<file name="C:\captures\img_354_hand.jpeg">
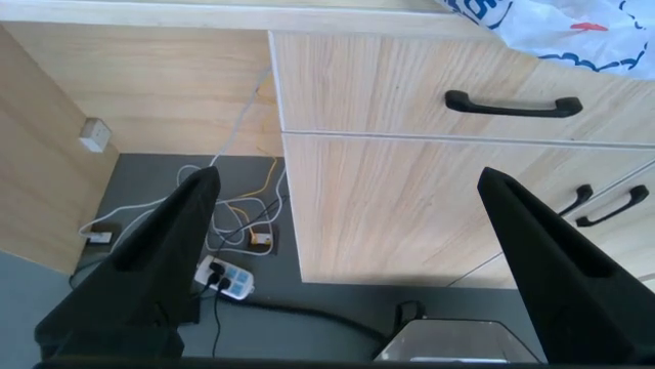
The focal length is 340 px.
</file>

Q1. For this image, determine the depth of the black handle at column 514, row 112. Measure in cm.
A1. 32.0 centimeters

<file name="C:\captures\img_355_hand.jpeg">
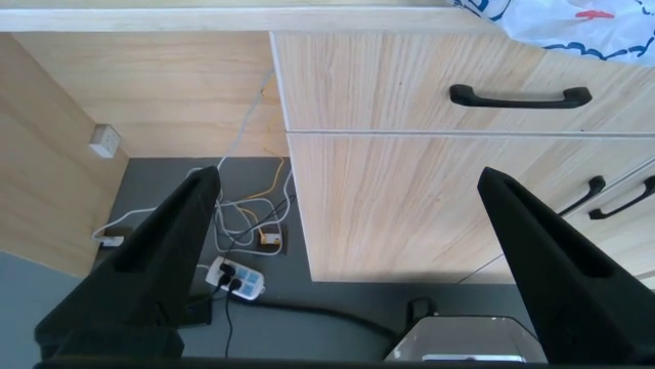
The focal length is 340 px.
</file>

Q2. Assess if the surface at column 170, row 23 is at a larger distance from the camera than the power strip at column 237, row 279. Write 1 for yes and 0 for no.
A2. 0

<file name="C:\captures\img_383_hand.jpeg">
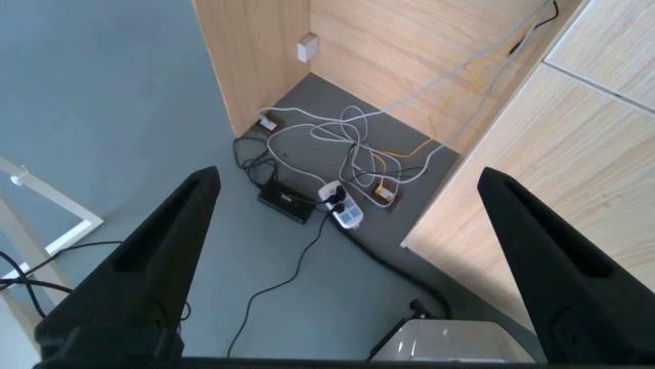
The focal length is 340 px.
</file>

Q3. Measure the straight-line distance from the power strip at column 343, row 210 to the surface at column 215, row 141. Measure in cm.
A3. 51.8 centimeters

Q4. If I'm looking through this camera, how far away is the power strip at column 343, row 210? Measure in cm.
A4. 111.0 centimeters

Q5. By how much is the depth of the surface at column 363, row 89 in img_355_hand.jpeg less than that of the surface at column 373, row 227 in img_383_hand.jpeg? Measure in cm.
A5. 79.1 centimeters

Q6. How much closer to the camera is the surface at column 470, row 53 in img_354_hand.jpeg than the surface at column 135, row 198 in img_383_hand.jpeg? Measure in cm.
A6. 79.9 centimeters

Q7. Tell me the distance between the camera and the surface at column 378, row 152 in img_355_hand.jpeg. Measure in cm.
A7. 41.1 centimeters

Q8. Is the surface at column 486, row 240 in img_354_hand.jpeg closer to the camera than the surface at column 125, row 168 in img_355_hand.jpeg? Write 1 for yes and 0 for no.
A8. 1

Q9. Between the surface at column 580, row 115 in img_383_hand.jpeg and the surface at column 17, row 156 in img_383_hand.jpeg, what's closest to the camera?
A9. the surface at column 580, row 115 in img_383_hand.jpeg

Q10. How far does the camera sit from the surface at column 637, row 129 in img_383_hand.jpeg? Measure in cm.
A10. 44.3 centimeters

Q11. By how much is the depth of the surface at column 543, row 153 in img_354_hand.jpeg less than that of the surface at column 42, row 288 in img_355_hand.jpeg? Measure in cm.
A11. 60.0 centimeters

